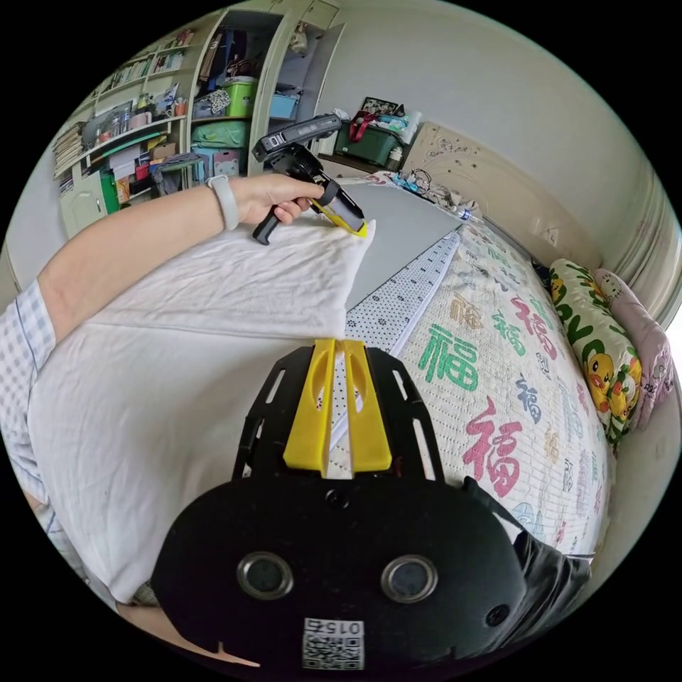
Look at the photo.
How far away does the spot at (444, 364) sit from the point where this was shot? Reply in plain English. Roughly 11.1 in from the viewpoint.
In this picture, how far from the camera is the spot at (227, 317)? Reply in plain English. Maybe 8.6 in.
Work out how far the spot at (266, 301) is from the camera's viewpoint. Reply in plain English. Roughly 9.6 in from the viewpoint.
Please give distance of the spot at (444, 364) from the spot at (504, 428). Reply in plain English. My estimate is 5.8 in.
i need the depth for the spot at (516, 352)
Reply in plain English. Roughly 14.0 in from the viewpoint.
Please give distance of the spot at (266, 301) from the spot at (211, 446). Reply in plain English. About 7.0 in.
